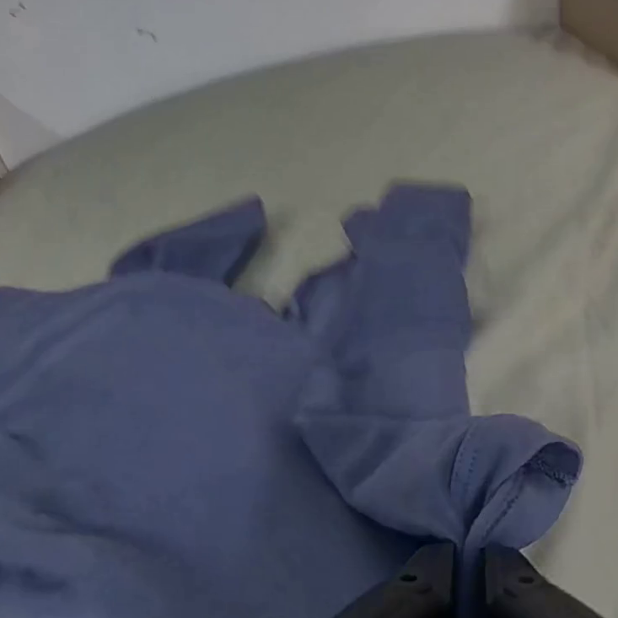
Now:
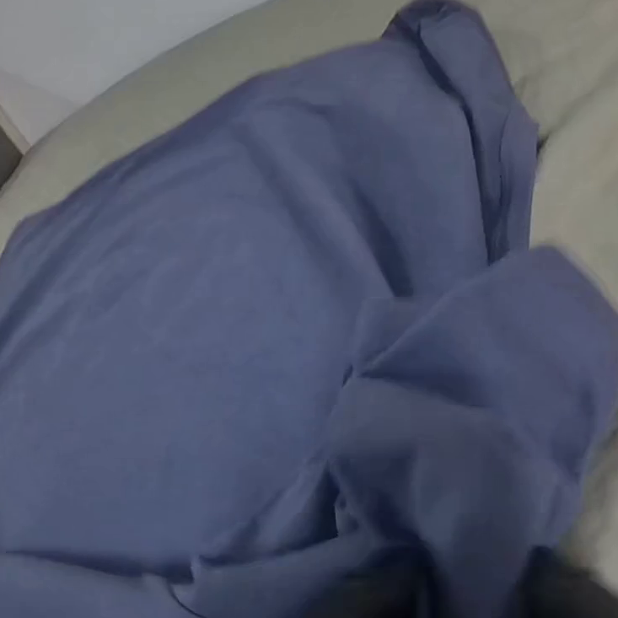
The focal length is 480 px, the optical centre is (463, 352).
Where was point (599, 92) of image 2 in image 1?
[534, 261]
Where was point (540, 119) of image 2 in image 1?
[471, 291]
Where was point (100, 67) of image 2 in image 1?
[87, 113]
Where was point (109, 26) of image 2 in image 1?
[100, 74]
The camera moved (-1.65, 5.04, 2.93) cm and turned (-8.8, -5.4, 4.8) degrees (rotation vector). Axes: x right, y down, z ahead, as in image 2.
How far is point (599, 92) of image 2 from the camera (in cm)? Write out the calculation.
Match in image 1: (534, 261)
Lens distortion: too large to triangulate
Depth by eye ≈ 26.4 cm
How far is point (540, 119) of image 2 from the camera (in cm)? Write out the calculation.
Match in image 1: (471, 291)
Lens distortion: too large to triangulate
Depth by eye ≈ 25.8 cm
